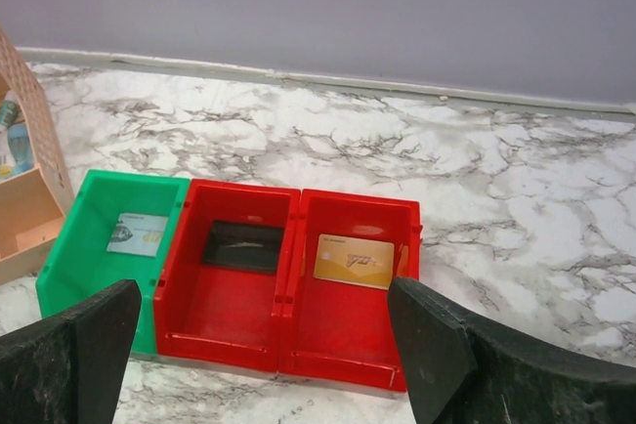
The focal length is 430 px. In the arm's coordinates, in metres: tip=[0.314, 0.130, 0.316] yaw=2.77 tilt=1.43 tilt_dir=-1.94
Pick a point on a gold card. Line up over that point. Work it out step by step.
Gold card: pixel (354, 261)
Where the gripper would land: (296, 418)
Gap right in the picture ≈ 0.071 m
Gap up in the picture ≈ 0.161 m
Picture right, in the arm's axes = (cos(yaw), sin(yaw)) = (cos(2.77), sin(2.77)) = (-0.932, 0.363)
Picture up, in the arm's axes = (-sin(yaw), cos(yaw)) = (-0.363, -0.932)
Move = gap right × picture right + gap up × picture up = 0.071 × (-0.932, 0.363) + 0.161 × (-0.363, -0.932) = (-0.125, -0.124) m
New position = tip + move = (0.314, 0.130) + (-0.125, -0.124) = (0.189, 0.006) m
Distance to move = √((-0.125)² + (-0.124)²) = 0.176 m
Lined up already (within 0.02 m)? 0.176 ≥ 0.02, so no
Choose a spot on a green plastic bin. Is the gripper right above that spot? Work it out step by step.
Green plastic bin: pixel (83, 268)
Where the gripper would land: (296, 418)
Gap right in the picture ≈ -0.228 m
Gap up in the picture ≈ 0.153 m
Picture right, in the arm's axes = (cos(yaw), sin(yaw)) = (cos(2.77), sin(2.77)) = (-0.932, 0.363)
Picture up, in the arm's axes = (-sin(yaw), cos(yaw)) = (-0.363, -0.932)
Move = gap right × picture right + gap up × picture up = -0.228 × (-0.932, 0.363) + 0.153 × (-0.363, -0.932) = (0.157, -0.225) m
New position = tip + move = (0.314, 0.130) + (0.157, -0.225) = (0.471, -0.095) m
Distance to move = √(0.157² + (-0.225)²) = 0.274 m
Lined up (within 0.02 m)? 0.274 ≥ 0.02, so no
